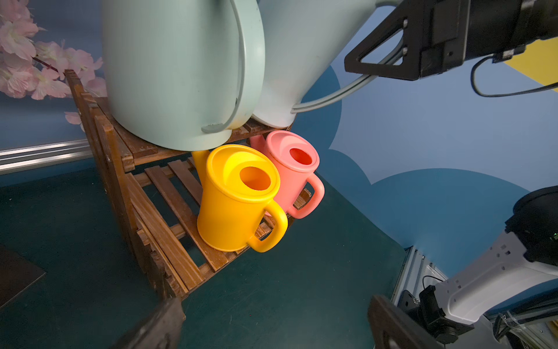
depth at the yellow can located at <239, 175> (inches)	9
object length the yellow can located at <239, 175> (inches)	5
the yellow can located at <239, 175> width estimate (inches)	4
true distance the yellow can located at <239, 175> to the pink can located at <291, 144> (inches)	5
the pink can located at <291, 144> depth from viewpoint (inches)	12
